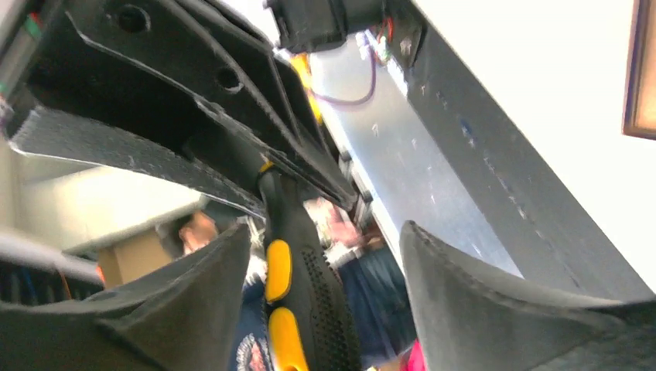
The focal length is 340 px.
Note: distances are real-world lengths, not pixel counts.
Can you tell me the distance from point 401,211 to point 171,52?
610mm

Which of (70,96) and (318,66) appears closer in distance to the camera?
(70,96)

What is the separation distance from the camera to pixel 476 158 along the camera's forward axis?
0.376m

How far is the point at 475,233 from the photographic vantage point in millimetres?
438

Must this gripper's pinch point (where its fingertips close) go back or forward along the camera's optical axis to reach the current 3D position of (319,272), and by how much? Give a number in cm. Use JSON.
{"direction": "back", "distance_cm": 3.3}

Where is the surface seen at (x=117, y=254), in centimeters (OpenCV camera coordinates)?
(-243.8, 84.6, 386.4)

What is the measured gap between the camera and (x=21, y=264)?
10.350 ft

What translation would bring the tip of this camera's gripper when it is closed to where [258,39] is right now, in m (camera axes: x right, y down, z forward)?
(-0.029, -0.083, 0.001)

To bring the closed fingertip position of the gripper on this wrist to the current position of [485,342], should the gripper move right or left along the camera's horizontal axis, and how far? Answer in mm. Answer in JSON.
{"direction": "right", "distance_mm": 33}

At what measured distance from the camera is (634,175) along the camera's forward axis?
219 mm

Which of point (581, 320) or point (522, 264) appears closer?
point (581, 320)

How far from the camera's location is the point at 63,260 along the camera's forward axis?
3564 millimetres

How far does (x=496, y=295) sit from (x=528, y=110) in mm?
273

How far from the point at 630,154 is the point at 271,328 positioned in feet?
0.839

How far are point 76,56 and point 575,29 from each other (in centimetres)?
28.3

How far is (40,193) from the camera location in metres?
3.593

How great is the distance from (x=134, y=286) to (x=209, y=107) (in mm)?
68

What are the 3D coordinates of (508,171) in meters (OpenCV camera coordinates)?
(0.188, -0.012, 0.334)

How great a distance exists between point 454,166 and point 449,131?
4.9cm

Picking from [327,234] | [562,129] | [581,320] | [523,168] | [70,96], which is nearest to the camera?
[581,320]

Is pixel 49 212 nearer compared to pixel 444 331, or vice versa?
pixel 444 331

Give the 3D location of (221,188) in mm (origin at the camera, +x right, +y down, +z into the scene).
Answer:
(-45, 2, 145)

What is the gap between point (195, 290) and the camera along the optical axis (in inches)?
3.12

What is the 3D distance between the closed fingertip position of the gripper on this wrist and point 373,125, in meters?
0.516

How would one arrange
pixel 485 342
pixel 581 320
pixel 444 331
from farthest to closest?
pixel 444 331 → pixel 485 342 → pixel 581 320

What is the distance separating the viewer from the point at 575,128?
0.249m

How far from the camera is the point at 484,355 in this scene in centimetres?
6.4
